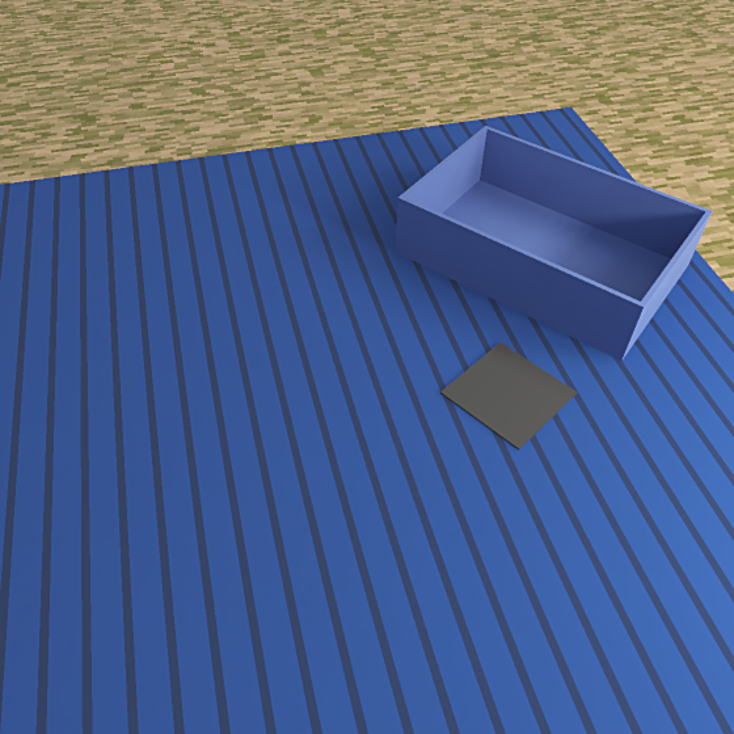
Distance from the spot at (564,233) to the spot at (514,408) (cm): 27.4
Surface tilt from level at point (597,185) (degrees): 90
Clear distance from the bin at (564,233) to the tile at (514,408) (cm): 5.2
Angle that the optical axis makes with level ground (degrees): 49
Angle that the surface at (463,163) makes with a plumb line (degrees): 0
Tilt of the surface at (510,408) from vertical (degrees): 90
